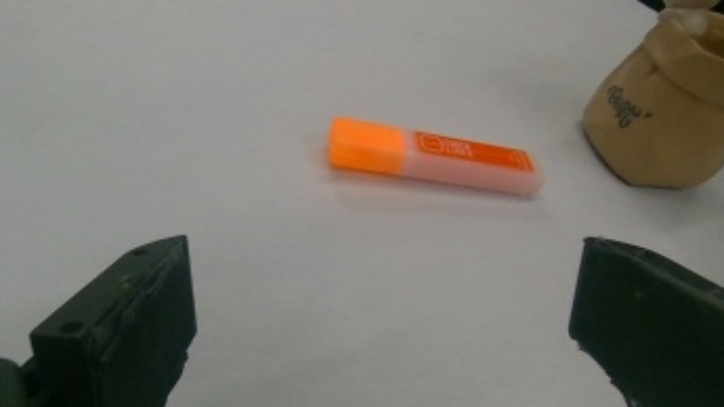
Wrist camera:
A ruler laid along the orange highlighter at (x=393, y=152) would read about 0.112 m.
The range from the camera to the tan soft-walled pot at (x=687, y=99) is 0.232 m.
